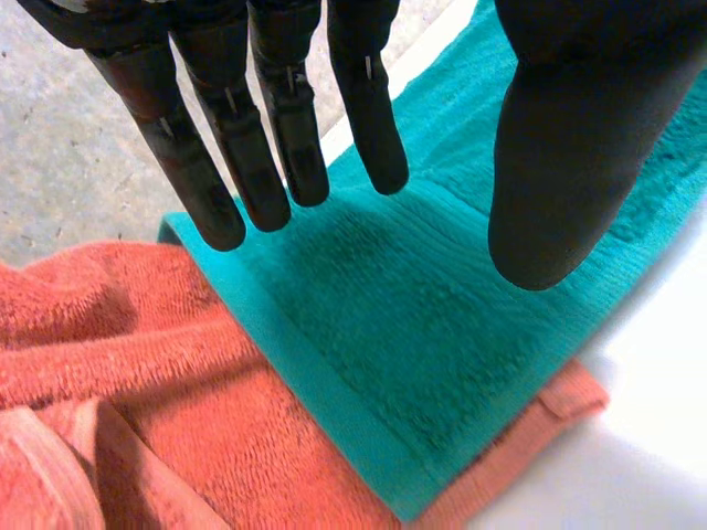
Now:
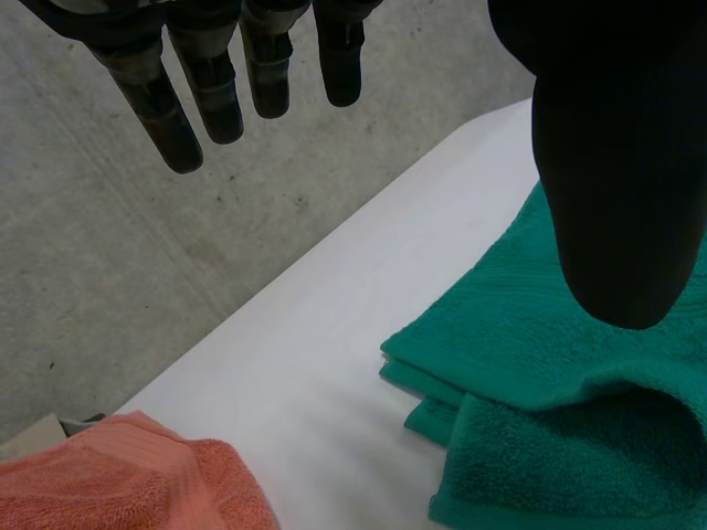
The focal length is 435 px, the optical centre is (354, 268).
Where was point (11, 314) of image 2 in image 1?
[72, 186]
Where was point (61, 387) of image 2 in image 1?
hidden
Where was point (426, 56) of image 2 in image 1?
out of view
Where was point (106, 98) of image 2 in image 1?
out of view
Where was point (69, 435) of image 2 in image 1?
hidden
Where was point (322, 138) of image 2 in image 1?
out of view
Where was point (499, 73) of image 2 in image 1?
out of view
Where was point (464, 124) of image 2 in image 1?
out of view
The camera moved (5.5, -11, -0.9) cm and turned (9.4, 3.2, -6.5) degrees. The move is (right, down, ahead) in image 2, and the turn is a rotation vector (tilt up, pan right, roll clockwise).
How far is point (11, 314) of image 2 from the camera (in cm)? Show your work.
In image 1: (72, 186)
Lens distortion: small
With the camera's turn undone = (72, 186) rotated by (-9.4, -3.2, 6.5) degrees = (51, 223)
Disparity in y = 223 − 314 = -91 px
Pixels from centre = 223 − 268 = -45 px
Depth = (focal length × move down − pixels from centre × move ahead) / disparity = (435 × (-11) − (-45) × (-0.9)) / (-91) = (-4785 − 40.5) / (-91) = -4825.5 / (-91) = 53.0 cm
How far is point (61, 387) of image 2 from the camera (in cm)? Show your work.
In image 1: hidden, so can't triangulate
Depth by eye ≈ 55.3 cm
